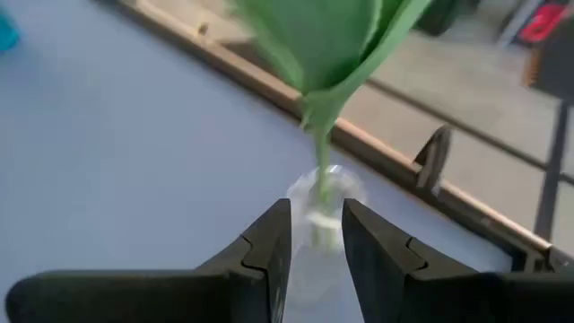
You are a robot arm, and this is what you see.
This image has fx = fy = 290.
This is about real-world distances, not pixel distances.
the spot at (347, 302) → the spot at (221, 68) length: 33.5 cm.
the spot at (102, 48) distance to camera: 42.0 cm.
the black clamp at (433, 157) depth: 30.8 cm.
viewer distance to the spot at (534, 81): 200.6 cm.
